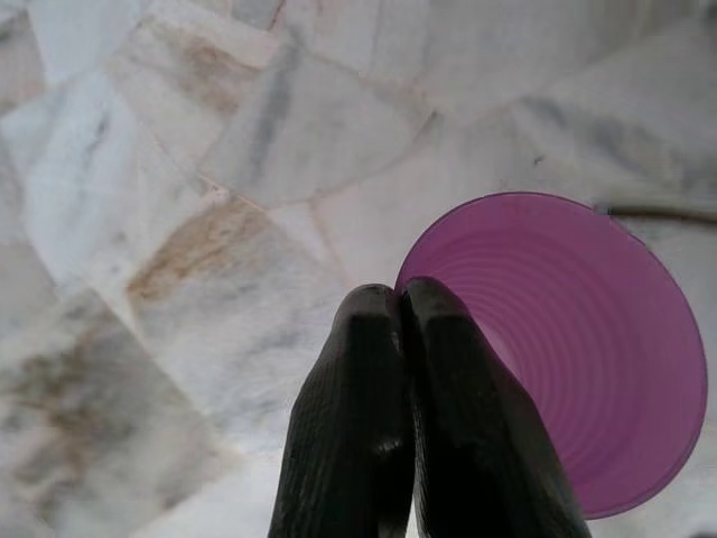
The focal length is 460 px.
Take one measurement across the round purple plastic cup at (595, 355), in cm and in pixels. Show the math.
True size ≈ 7.6 cm
Endpoints: (469, 201), (683, 462)
Size in the image = √((683 - 469)² + (462 - 201)²) = 338 px
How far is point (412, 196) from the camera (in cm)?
77.5
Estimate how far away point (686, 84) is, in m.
0.81
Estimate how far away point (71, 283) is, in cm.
85.0
